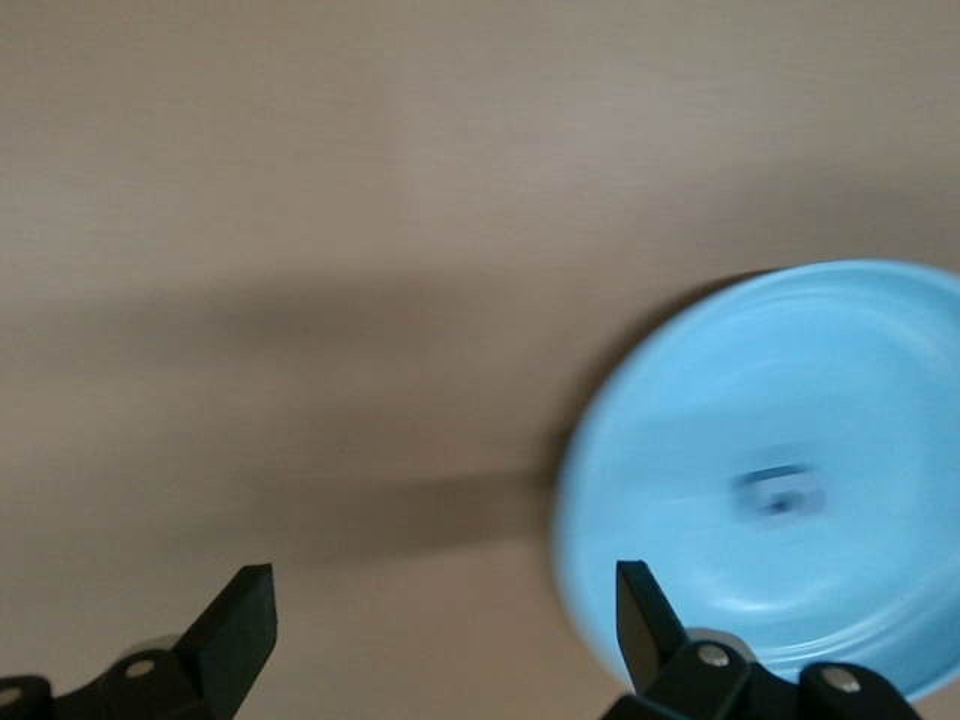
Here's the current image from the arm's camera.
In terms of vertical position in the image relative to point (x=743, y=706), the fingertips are further up.
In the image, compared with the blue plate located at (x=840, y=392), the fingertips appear lower.
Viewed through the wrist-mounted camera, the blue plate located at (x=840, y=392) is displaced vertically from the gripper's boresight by 3.9 cm up.
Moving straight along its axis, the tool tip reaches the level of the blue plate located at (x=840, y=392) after 7.4 cm.
